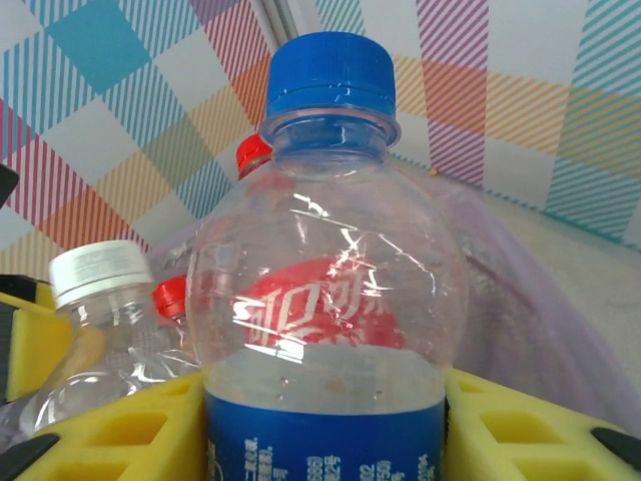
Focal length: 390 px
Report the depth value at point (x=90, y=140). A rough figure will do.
20 inches
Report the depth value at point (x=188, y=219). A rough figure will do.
27 inches
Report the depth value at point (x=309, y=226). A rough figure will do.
3 inches
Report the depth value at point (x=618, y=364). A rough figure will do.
14 inches
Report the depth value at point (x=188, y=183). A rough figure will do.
26 inches
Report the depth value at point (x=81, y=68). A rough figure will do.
19 inches
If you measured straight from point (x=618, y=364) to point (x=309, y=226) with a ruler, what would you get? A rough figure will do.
17 inches
